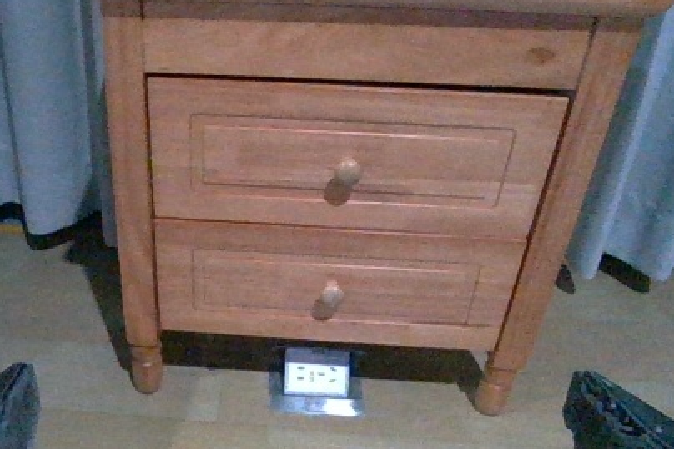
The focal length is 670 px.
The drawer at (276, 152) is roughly 13.5 centimetres across.
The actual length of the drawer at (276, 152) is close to 35.6 centimetres.
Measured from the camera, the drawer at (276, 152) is 60.6 centimetres away.
